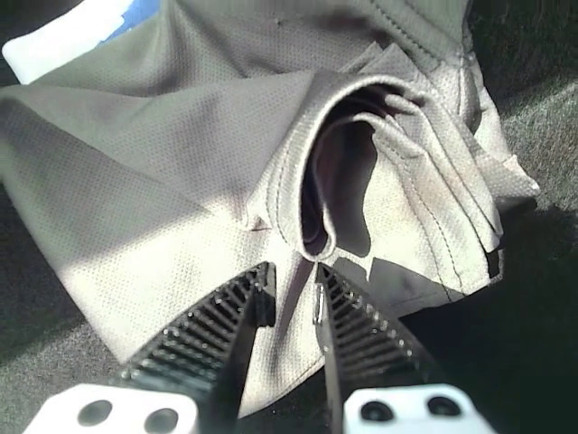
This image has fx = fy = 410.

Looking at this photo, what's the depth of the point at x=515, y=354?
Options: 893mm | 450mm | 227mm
227mm
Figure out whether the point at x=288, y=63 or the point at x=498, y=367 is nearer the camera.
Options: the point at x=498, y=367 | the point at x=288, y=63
the point at x=288, y=63
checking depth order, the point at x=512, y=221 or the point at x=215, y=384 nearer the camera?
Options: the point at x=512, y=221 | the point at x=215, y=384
the point at x=215, y=384
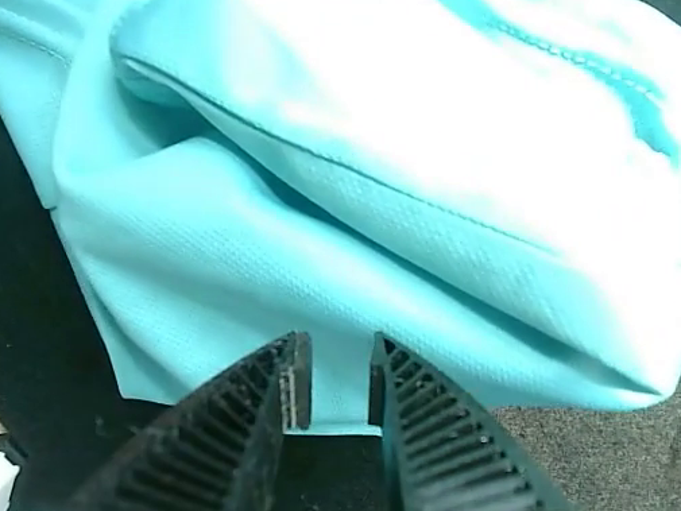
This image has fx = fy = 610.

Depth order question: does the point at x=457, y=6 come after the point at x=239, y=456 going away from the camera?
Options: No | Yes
Yes
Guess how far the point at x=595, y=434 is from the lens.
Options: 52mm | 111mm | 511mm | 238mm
238mm
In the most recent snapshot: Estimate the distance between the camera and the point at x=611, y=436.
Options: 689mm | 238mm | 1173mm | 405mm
238mm
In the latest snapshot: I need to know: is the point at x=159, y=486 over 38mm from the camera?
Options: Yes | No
Yes
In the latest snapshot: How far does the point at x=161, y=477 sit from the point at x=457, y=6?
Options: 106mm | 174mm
174mm
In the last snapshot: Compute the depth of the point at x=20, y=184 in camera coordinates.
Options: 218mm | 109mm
218mm
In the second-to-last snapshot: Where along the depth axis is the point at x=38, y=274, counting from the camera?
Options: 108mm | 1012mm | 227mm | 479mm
227mm
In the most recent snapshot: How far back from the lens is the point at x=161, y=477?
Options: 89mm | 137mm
89mm
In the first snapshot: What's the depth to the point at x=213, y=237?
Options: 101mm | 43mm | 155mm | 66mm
155mm
